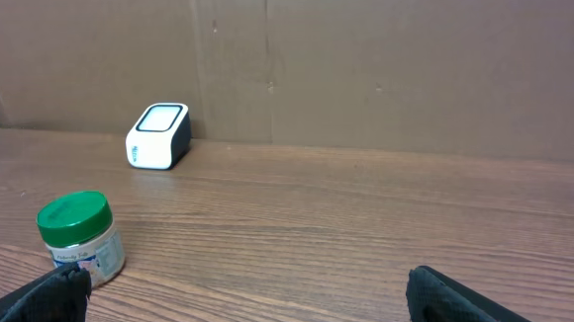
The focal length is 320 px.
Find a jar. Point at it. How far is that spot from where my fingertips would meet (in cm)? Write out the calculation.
Where the fingertips would meet: pixel (253, 281), depth: about 9.5 cm
Jar: pixel (75, 223), depth: about 29.8 cm
Ahead = object depth - fingertip depth = 29.8 - 9.5 = 20.3 cm
Right of the fingertips: about -16.7 cm
Down from the fingertips: about 2.1 cm
Total distance = sqrt(ahead^2 + right^2 + down^2) = sqrt(20.3^2 + (-16.7)^2 + 2.1^2) = 26.4 cm
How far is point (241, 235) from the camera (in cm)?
39.9
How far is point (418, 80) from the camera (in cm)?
52.7
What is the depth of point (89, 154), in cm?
65.8
